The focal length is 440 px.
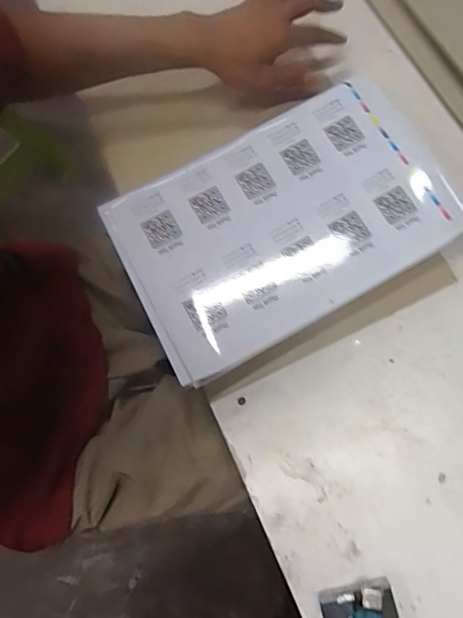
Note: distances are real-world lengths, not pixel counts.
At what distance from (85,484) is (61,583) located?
0.768m

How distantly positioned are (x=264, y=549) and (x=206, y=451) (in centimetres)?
67.9

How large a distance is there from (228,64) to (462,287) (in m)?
0.335

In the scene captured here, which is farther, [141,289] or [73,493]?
[73,493]

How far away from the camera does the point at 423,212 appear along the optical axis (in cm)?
42.0

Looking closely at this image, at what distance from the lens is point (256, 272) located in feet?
1.423

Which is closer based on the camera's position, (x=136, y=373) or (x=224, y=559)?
(x=136, y=373)

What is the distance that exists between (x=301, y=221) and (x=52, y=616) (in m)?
1.102

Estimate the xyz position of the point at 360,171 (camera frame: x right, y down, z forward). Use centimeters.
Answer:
(13.6, -14.4, 44.4)

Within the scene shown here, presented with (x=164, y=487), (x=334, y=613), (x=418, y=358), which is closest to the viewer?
(x=334, y=613)

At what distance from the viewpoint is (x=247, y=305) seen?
424 mm

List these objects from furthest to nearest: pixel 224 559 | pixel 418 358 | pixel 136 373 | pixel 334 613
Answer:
pixel 224 559 > pixel 136 373 > pixel 418 358 > pixel 334 613

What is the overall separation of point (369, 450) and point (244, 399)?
12.8 cm

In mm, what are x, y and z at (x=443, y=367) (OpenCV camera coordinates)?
(208, 57, 406)

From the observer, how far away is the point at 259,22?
44.3 cm

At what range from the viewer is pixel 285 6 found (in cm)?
44.9

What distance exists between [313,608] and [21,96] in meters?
0.568

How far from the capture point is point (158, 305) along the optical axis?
0.436 meters

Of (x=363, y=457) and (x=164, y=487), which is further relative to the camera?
(x=164, y=487)

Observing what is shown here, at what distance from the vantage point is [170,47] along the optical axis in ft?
1.513

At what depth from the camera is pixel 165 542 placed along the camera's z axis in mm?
1062

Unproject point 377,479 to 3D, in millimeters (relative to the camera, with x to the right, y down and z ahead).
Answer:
(136, 157, 392)

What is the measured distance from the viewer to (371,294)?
1.381 feet
